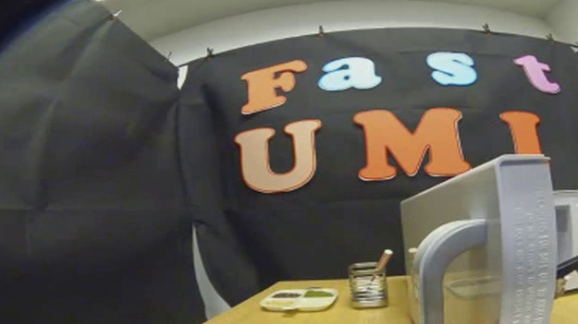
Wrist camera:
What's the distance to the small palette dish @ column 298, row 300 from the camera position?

22.3 inches

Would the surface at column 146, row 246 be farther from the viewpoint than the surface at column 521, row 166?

yes

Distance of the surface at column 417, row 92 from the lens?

38.5 inches

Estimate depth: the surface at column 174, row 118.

48.9 inches

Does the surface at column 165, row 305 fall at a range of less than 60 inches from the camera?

yes

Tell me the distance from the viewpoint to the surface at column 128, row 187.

35.0 inches

